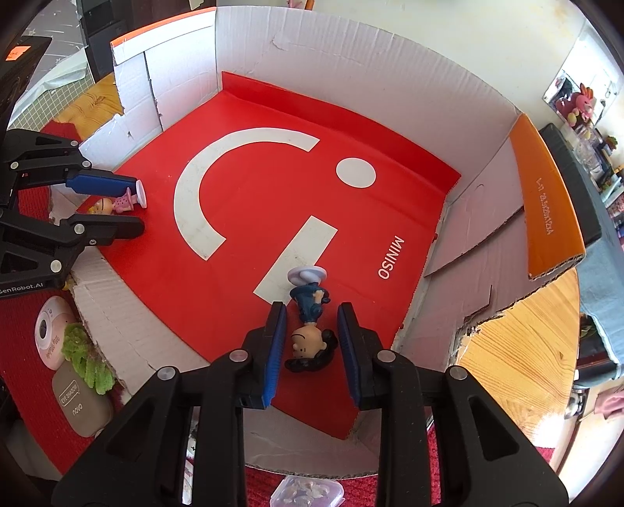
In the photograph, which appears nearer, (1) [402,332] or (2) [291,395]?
(2) [291,395]

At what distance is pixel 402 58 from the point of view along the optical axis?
0.395 ft

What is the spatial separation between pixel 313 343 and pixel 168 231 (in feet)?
0.39

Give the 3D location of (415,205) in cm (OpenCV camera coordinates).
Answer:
(8.3, -3.5, 17.5)

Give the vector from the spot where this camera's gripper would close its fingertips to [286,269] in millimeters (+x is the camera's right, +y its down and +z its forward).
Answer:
(-15, -25, 12)

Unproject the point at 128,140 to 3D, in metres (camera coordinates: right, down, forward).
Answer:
(-0.166, -0.099, 0.158)

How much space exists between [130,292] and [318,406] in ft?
0.41

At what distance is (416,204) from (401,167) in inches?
1.50

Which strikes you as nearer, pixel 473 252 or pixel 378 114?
pixel 473 252

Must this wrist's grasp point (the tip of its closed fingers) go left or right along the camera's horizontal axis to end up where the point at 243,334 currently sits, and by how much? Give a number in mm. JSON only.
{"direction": "left", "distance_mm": 37}

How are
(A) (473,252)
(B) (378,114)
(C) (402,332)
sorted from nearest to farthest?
(A) (473,252)
(C) (402,332)
(B) (378,114)

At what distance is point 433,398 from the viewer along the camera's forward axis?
61 millimetres

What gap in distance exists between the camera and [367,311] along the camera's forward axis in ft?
0.44

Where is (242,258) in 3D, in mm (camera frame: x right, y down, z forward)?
(-41, 6, 141)

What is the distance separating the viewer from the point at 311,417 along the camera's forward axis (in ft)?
0.33

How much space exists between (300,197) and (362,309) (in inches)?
3.44

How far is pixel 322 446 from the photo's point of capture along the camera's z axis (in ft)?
0.28

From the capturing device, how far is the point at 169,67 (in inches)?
5.59

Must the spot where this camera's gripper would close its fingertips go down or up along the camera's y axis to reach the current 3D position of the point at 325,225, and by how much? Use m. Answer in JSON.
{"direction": "up", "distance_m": 0.052}

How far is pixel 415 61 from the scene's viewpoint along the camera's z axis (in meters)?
0.12

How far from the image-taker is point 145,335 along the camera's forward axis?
0.10 m

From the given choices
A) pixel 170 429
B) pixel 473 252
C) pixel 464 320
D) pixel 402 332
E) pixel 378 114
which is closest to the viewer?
pixel 170 429

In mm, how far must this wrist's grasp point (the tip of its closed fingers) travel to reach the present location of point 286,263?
35

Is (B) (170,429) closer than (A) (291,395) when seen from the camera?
Yes

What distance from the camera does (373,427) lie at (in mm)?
89

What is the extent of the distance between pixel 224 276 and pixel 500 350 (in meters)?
0.22

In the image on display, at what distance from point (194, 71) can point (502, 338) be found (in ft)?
1.24
